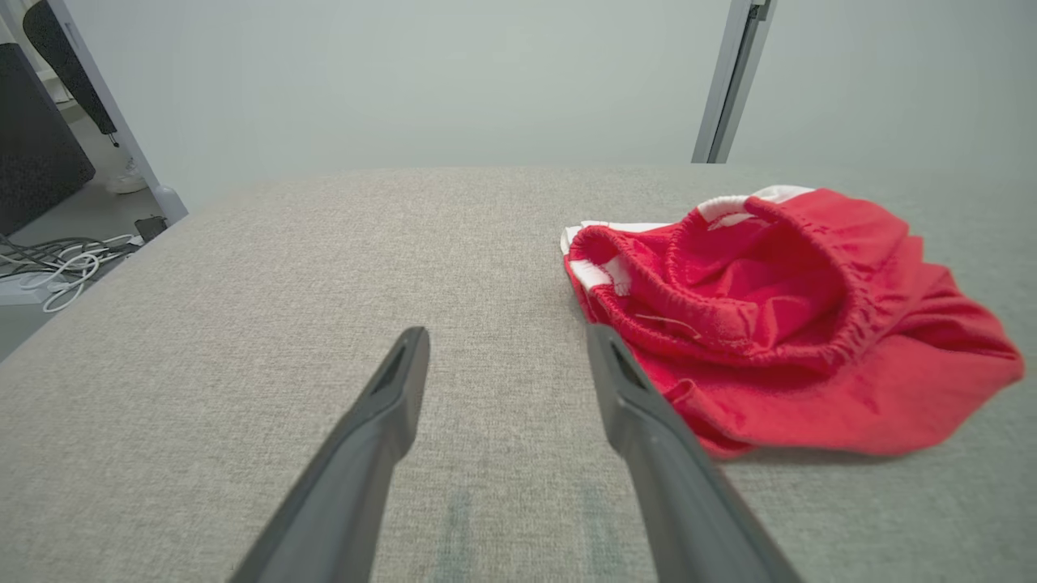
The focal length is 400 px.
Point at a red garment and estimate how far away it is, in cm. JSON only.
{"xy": [812, 342], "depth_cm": 15.5}
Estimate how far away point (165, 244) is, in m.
0.318
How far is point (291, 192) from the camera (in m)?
0.379
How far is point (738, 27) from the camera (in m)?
0.559
